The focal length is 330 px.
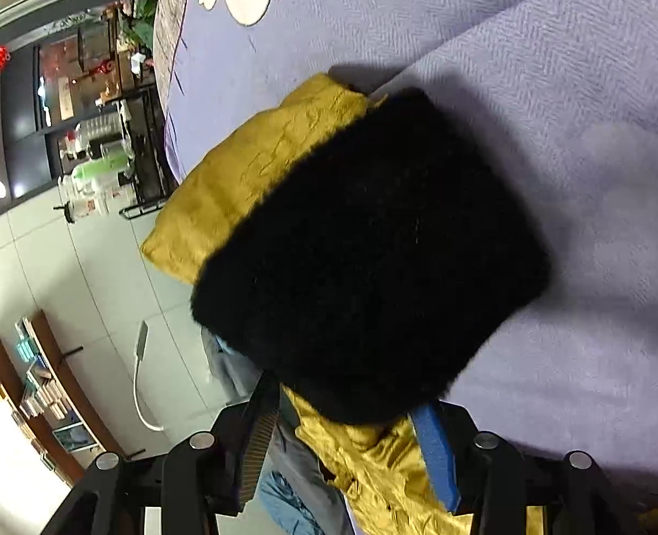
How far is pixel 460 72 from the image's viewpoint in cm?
8.4

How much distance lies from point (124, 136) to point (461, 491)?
1022 mm

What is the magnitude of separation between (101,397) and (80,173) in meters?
1.062

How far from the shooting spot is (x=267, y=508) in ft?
5.448

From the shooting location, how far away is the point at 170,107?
334 mm

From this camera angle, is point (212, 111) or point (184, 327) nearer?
point (212, 111)

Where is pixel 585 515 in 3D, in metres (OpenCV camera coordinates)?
(0.056, 0.053, 0.041)

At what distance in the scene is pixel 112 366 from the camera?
4.178 feet

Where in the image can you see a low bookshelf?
(40, 390)

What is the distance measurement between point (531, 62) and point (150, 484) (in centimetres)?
15.1

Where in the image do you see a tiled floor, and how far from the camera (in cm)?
(73,292), 113.5 cm

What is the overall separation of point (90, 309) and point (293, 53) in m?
1.505

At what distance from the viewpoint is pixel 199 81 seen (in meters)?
0.228

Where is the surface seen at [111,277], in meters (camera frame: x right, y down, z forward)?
(-0.947, 0.024, 1.229)

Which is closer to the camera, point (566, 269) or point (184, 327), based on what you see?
point (566, 269)

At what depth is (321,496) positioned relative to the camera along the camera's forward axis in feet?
3.608

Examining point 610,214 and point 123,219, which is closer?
point 610,214

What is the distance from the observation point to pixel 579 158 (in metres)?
0.070

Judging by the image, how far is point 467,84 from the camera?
86 millimetres
